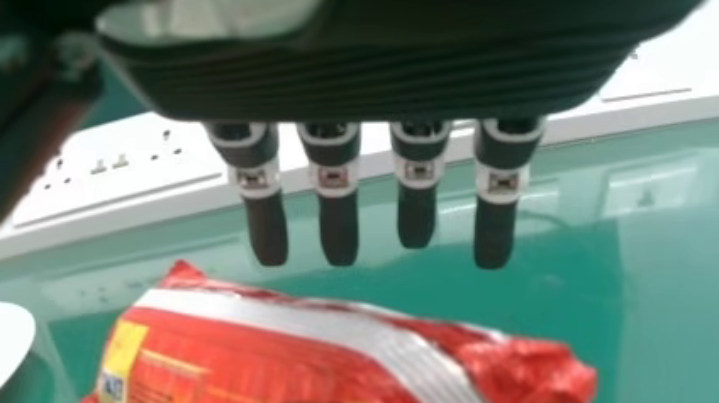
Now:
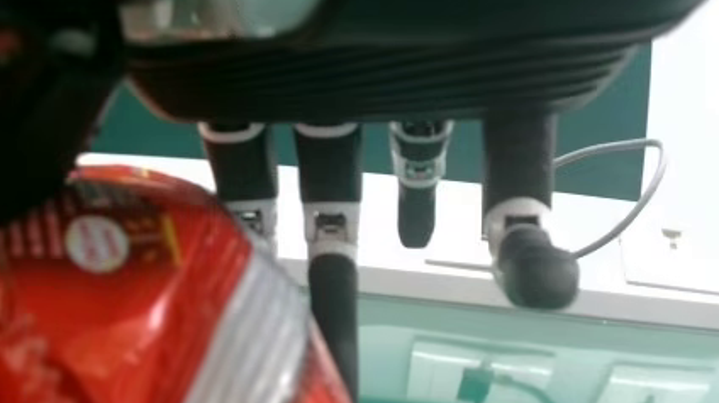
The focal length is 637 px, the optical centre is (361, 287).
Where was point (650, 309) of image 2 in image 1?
[629, 119]
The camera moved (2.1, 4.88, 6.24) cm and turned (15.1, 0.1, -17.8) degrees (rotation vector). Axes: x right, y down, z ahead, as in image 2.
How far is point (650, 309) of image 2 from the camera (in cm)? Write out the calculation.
In image 1: (629, 119)
Lens distortion: too large to triangulate
Depth by eye ≈ 43.7 cm
